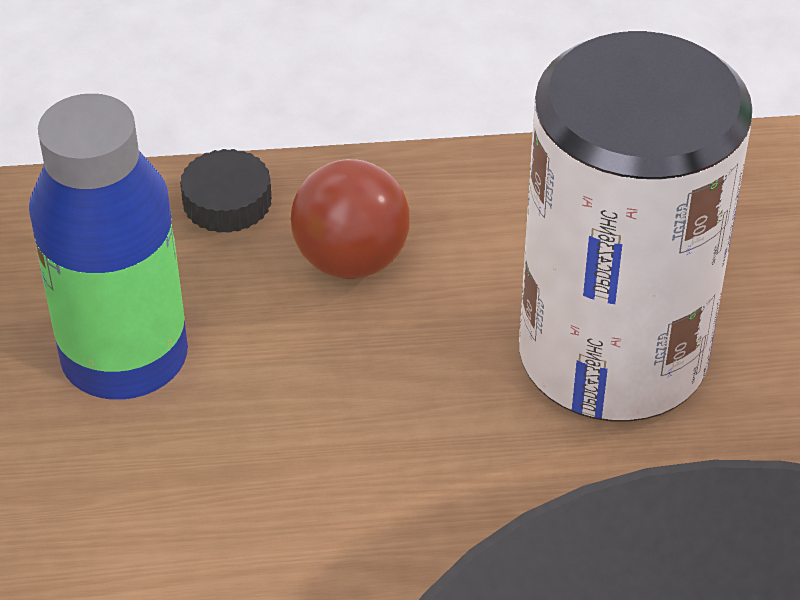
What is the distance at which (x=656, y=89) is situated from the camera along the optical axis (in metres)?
0.580

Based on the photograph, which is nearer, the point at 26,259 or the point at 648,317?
the point at 648,317

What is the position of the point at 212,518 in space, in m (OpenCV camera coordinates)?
(-0.061, 0.071, 0.622)

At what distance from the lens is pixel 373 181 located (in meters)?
0.669

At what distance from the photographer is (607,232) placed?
579 millimetres

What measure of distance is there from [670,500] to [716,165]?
0.103 metres

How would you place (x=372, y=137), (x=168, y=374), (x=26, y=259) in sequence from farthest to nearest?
(x=372, y=137) → (x=26, y=259) → (x=168, y=374)

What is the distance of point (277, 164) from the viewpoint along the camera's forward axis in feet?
2.412

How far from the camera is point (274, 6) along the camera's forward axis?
6.184 feet

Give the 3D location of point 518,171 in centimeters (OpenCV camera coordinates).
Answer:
(4.5, -4.9, 73.2)

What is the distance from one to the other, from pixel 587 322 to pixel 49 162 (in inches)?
6.96

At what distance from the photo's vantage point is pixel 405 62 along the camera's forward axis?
1.827 m

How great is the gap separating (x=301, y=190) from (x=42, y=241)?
105 mm

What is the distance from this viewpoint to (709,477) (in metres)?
0.580

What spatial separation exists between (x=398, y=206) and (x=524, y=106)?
112.7 centimetres

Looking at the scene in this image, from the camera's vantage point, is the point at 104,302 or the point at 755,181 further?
the point at 755,181

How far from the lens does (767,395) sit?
2.153 ft
